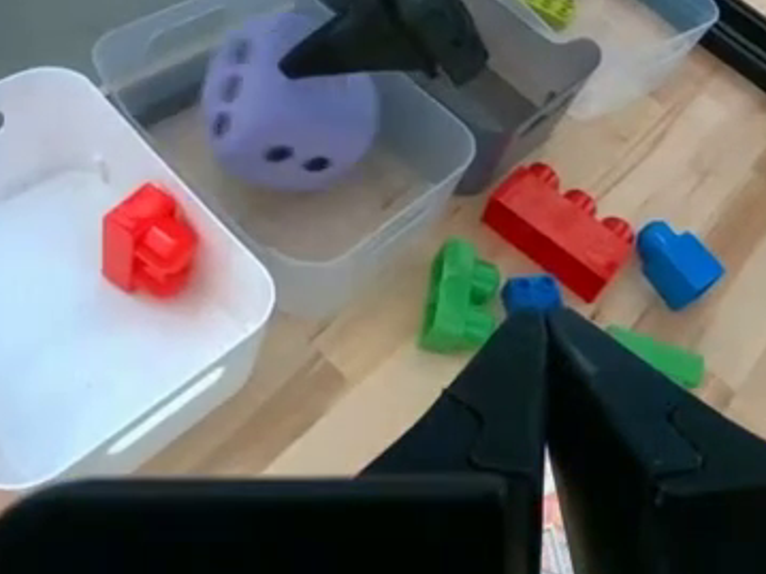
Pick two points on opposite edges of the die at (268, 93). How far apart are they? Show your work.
True size ≈ 9.8 cm
Endpoints: (223, 44), (345, 175)
Size in pixels = √((345 - 223)² + (175 - 44)²) = 179 px
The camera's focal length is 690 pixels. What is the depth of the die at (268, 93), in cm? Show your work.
Depth = focal length · true size / size in pixels = 690 · 9.8 / 179 = 37.8 cm
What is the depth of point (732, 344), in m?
0.480
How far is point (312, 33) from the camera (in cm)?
34.7
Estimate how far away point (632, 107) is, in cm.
59.2
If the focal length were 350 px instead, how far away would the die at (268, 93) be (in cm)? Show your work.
Depth = focal length · true size / size in pixels = 350 · 9.8 / 179 = 19.2 cm
